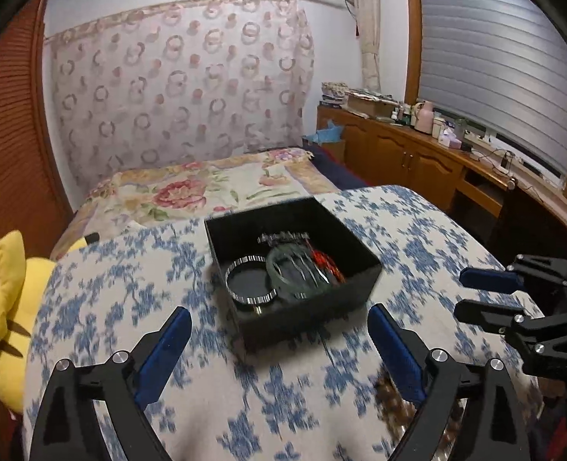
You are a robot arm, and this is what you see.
Checking: how far is the surface at (429, 292) from my camera right now?
Answer:
22.8 centimeters
How far off is the surface at (138, 207) from whoever took this picture?
Answer:
88.8 centimeters
What's the z-distance of the surface at (168, 386) from the camera?
Answer:
14.1 centimeters
